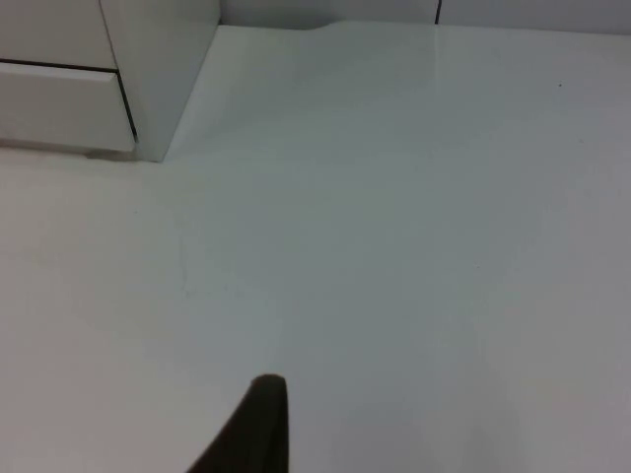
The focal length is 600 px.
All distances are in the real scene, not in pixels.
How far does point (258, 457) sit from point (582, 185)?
21.17 inches

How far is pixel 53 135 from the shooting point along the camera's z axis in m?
0.551

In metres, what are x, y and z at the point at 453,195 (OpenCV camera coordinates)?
(0.124, -0.052, 0.540)

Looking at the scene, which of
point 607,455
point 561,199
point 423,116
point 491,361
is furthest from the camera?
point 423,116

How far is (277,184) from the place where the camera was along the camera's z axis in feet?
1.790

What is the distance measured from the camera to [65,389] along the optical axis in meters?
0.411

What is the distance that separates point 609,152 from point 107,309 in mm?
477

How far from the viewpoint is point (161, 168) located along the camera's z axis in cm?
55.6

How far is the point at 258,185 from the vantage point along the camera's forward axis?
54.4 cm

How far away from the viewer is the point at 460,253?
49.5 centimetres

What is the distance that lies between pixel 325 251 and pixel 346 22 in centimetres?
36.3

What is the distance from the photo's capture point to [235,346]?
43.5 centimetres

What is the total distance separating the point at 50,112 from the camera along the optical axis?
531 millimetres

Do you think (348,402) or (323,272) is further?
(323,272)

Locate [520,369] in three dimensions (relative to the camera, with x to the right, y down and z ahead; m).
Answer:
(0.144, 0.081, 0.425)

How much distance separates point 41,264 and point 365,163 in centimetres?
29.3

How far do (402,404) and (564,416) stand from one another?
0.106 metres

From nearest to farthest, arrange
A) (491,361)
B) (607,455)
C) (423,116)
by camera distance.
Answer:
1. (607,455)
2. (491,361)
3. (423,116)

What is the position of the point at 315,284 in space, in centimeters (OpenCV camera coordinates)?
(0.0, 2.4, 47.2)

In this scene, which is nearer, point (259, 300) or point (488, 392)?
point (488, 392)

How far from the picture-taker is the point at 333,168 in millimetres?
561

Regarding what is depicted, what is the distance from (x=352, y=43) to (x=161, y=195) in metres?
0.309

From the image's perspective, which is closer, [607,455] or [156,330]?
[607,455]
